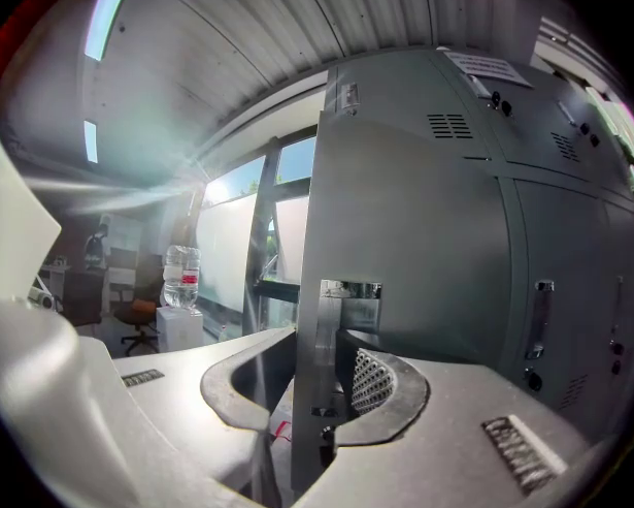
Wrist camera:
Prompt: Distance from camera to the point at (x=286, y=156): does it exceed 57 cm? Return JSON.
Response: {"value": true}

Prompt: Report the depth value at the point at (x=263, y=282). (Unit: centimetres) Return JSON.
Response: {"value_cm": 122.9}

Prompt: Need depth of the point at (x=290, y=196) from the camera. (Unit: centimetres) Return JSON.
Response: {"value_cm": 129.3}

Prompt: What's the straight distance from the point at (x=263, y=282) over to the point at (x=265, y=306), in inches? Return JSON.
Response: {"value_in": 8.3}

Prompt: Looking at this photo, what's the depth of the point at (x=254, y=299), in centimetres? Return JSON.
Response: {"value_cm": 125.8}

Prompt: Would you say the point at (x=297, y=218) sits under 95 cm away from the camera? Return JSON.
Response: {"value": false}

